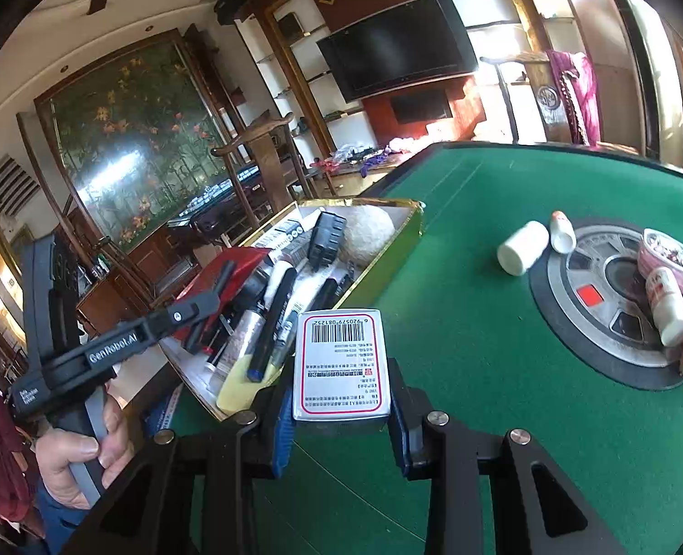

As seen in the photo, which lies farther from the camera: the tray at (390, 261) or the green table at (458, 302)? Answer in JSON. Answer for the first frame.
{"estimate": "tray"}

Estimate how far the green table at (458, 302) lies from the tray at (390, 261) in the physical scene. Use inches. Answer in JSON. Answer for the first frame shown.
{"estimate_in": 3.3}

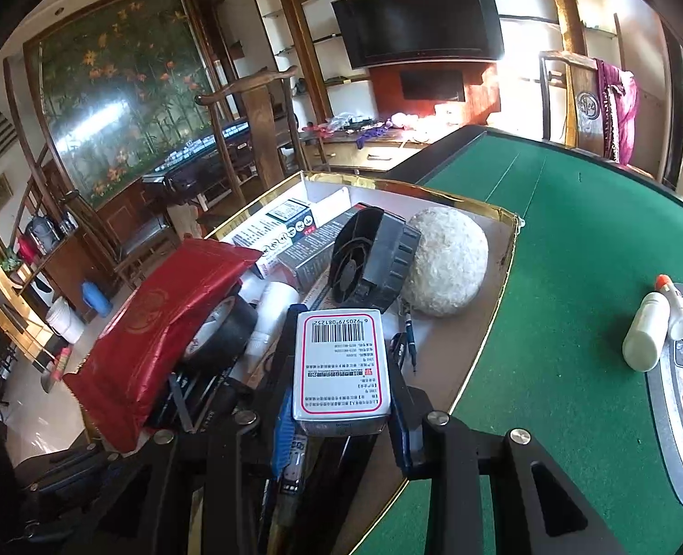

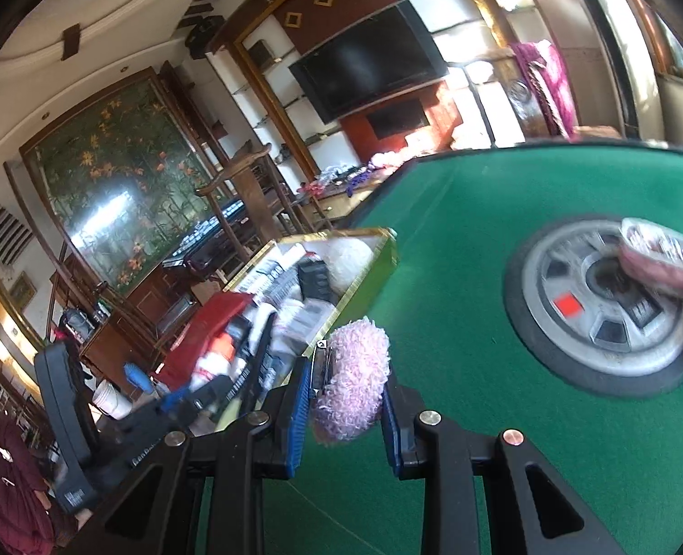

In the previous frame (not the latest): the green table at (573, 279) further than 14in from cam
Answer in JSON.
{"estimate": false}

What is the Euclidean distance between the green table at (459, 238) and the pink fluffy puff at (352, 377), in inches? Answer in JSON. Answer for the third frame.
{"estimate_in": 11.4}

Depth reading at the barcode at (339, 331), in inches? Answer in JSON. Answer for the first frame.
{"estimate_in": 4.3}

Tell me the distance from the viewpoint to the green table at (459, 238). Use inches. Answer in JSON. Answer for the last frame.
{"estimate_in": 13.1}

